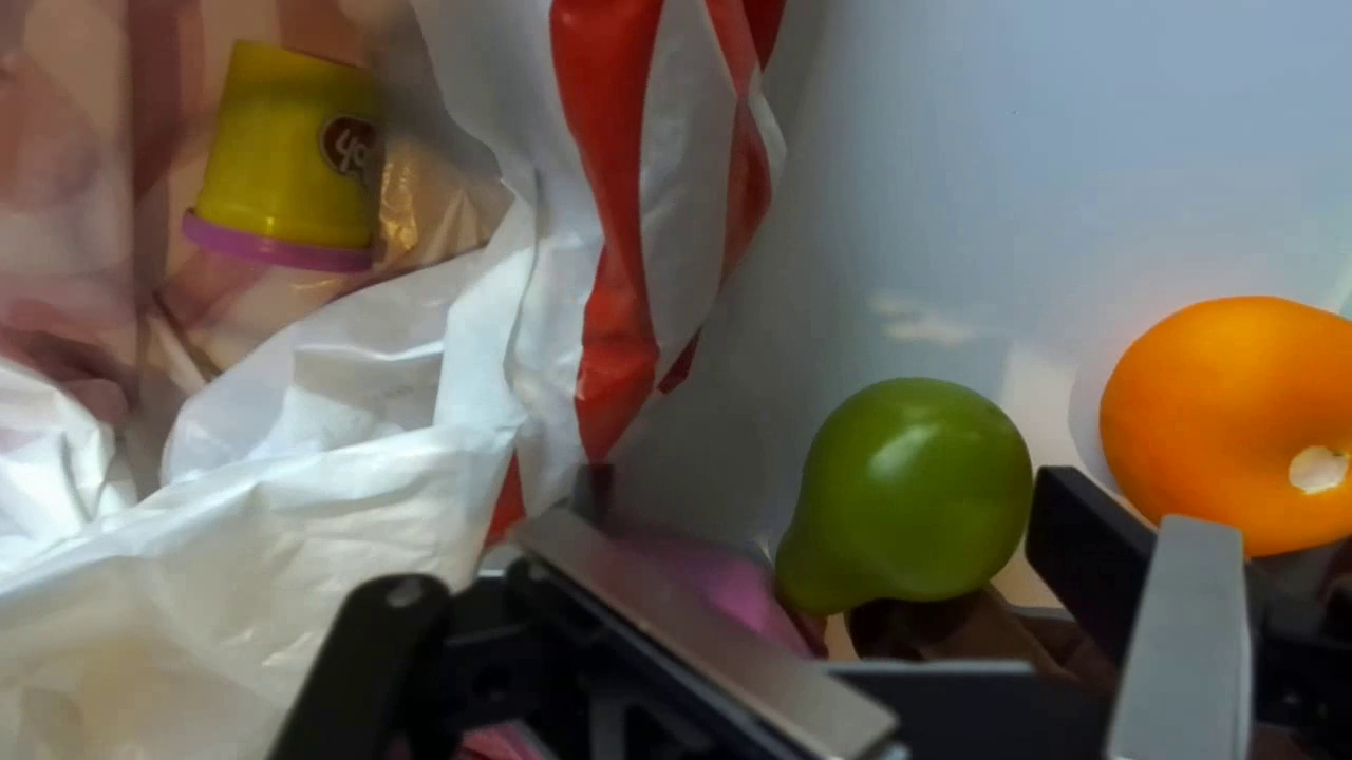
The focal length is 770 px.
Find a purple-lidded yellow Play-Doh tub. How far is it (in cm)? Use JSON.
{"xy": [289, 157], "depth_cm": 20.7}
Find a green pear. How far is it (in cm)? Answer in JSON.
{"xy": [908, 486], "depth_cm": 16.7}
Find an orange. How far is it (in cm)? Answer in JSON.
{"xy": [1226, 412], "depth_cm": 21.1}
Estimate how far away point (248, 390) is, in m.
0.22
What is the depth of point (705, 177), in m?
0.16
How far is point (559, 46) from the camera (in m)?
0.14
